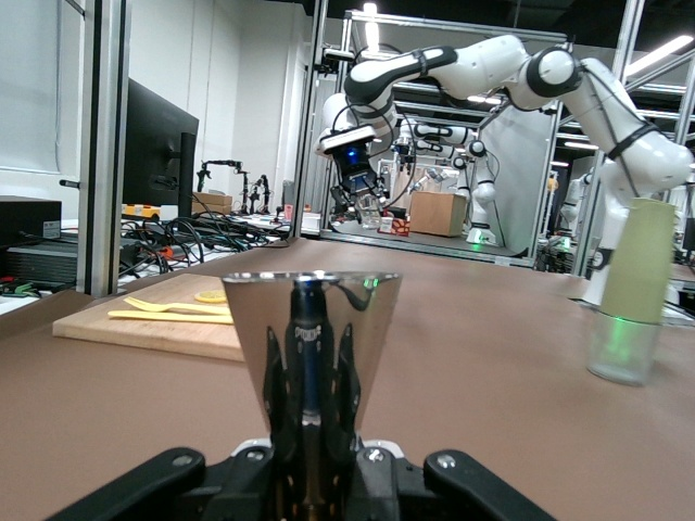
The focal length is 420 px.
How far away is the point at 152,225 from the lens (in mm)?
1140

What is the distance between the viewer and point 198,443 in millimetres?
304

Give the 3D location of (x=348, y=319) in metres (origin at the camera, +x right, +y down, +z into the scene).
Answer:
(-0.001, 0.014, 0.107)

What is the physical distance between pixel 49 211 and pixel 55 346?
15.77 inches

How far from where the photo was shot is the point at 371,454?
118mm

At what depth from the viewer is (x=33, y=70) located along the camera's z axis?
2583mm

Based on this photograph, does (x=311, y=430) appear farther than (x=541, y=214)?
No

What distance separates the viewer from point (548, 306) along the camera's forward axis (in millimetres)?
984

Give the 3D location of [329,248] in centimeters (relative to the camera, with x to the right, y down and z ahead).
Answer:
(-8.5, -6.5, 163.1)

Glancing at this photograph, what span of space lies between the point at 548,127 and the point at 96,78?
94.24 inches

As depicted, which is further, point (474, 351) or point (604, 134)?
point (604, 134)

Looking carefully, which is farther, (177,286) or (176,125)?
(176,125)

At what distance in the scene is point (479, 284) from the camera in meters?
1.19

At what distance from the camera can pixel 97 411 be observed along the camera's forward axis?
1.075 feet

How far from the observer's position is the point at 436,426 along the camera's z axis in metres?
0.37

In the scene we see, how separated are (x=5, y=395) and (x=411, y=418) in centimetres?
33.6

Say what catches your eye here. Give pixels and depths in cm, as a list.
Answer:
- wooden cutting board (164, 325): 49.2 cm
- small shiny cone-shaped cup (308, 325): 10.3 cm
- tall pale-green bottle (630, 288): 52.3 cm

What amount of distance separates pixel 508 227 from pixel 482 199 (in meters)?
0.28
